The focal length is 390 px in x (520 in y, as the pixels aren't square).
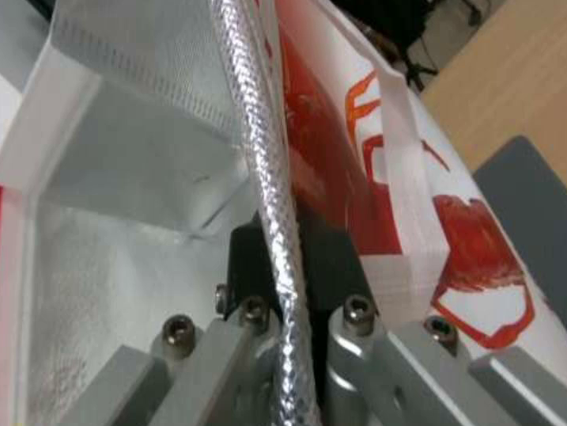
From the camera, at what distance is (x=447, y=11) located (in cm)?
246.8

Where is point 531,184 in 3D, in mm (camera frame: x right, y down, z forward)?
(258, -23, 426)

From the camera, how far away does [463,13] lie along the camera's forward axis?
231.5cm

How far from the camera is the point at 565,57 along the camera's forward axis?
476 mm

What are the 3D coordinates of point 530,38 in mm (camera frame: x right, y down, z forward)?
(329, -176, 540)

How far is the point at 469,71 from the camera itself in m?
0.614

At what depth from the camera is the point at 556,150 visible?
1.390ft

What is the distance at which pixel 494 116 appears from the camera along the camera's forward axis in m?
0.521

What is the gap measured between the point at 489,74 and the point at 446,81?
8.2 centimetres

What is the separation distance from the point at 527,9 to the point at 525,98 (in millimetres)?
148

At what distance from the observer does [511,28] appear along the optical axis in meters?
0.581

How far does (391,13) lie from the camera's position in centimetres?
253.3

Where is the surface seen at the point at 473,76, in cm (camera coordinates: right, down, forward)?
(28.2, -15.4, 60.0)

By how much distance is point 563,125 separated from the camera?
43.0 cm
